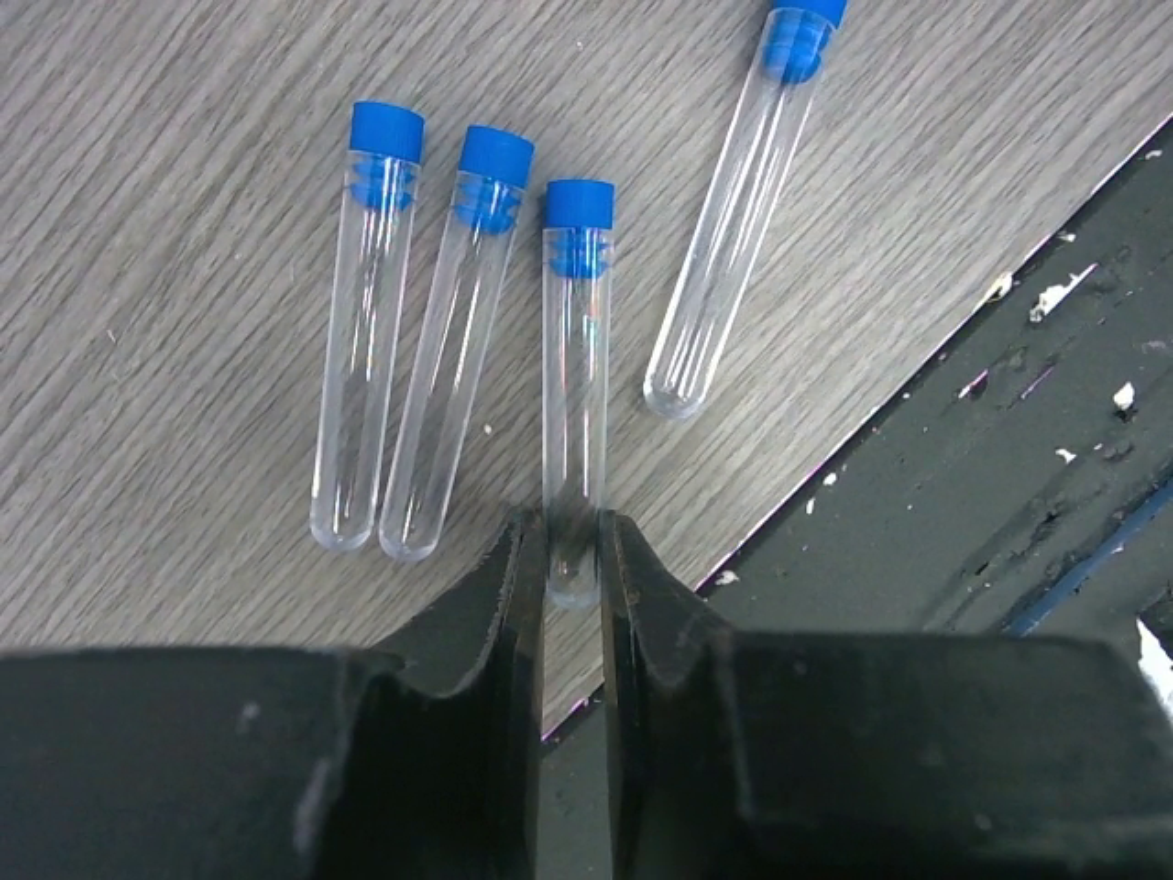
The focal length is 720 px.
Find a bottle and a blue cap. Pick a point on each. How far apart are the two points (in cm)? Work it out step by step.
Bottle: pixel (385, 154), depth: about 12.6 cm
Blue cap: pixel (495, 154), depth: about 12.7 cm
Offset across the image: about 1.9 cm
Depth offset = 12.7 - 12.6 = 0.1 cm
Distance = sqrt(offset across the image^2 + depth offset^2) = sqrt(1.9^2 + 0.1^2) = 1.9 cm
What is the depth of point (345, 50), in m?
0.13
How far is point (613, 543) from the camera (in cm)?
12.3
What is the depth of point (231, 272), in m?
0.14
